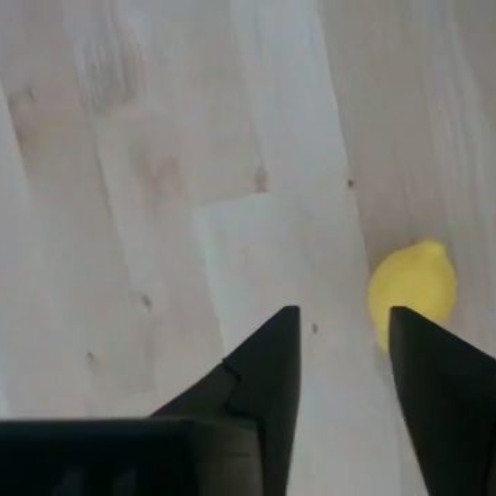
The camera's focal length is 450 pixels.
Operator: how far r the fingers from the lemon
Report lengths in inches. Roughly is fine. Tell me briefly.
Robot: It measures 4 inches.
